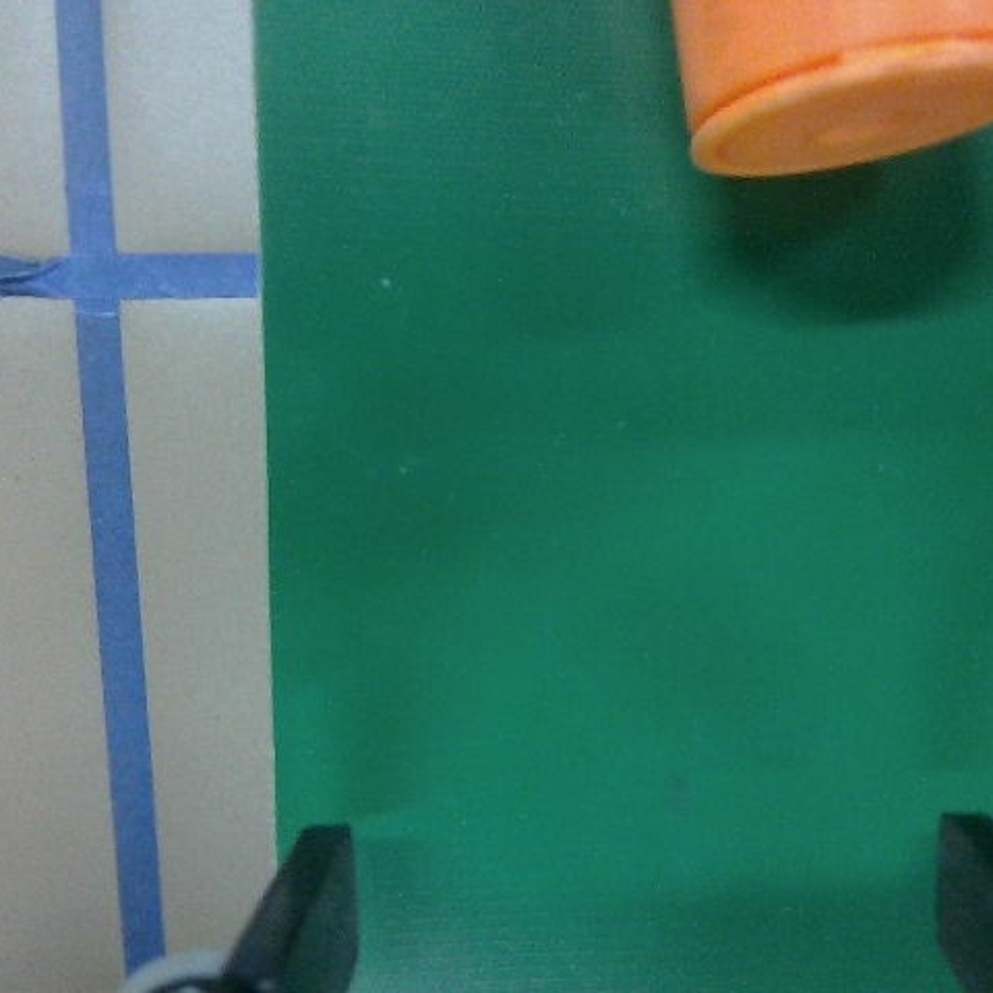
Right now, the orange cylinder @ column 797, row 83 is 12 centimeters from the gripper tips.
